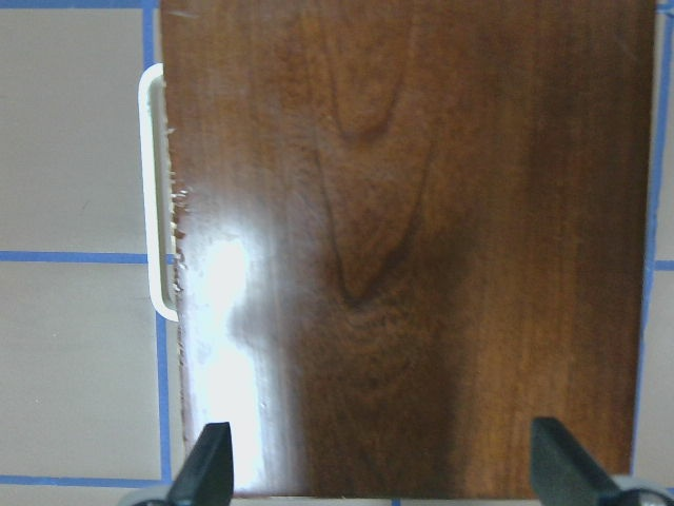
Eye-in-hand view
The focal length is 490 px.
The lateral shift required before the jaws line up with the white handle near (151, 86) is 5.2 inches left.
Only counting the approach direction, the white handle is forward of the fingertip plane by 6.4 inches.
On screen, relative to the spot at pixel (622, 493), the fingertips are higher.
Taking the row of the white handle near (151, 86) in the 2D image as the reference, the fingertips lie below it.
